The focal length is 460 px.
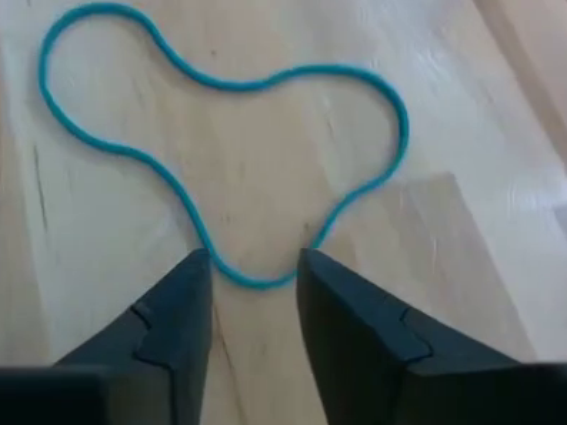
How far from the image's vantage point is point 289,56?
16.1 centimetres

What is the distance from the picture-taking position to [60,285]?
0.12 metres

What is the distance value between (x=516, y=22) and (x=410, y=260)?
0.11m

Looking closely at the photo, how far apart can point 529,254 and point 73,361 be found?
0.15 meters

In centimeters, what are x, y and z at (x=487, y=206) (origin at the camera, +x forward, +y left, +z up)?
(16.2, -6.6, 0.2)

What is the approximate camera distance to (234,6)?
162 millimetres

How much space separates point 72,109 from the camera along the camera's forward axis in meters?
0.13

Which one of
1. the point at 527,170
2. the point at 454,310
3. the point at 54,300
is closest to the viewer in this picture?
the point at 54,300

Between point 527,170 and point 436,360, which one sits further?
point 527,170

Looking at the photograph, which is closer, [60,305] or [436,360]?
[436,360]

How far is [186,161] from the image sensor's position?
139mm

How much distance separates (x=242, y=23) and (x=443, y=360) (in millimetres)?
133

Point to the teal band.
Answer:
[222, 154]

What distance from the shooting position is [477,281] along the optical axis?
0.15 metres

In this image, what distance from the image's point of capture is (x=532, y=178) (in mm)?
171

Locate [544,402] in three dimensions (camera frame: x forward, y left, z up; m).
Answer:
(0.043, -0.021, -0.016)

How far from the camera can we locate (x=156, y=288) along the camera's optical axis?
8.2cm

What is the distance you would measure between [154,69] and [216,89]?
2.1 centimetres
